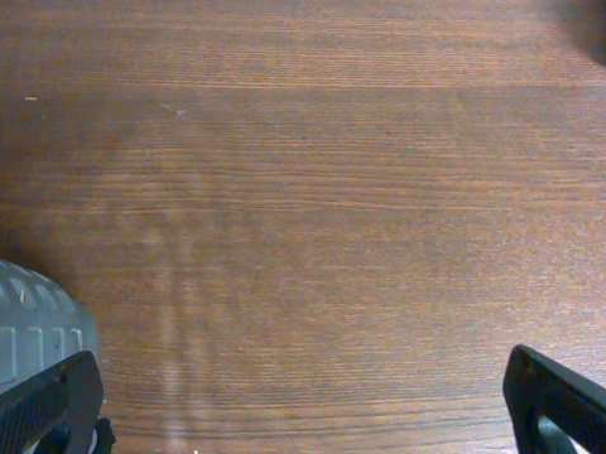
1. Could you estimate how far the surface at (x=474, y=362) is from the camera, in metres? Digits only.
0.291
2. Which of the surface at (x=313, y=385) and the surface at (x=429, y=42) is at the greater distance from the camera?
surface at (x=429, y=42)
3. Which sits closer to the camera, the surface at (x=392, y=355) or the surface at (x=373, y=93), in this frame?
surface at (x=392, y=355)
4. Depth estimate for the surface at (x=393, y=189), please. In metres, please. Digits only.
0.321
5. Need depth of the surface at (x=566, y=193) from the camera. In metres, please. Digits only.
0.317
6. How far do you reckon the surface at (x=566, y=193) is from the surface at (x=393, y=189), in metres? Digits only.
0.136
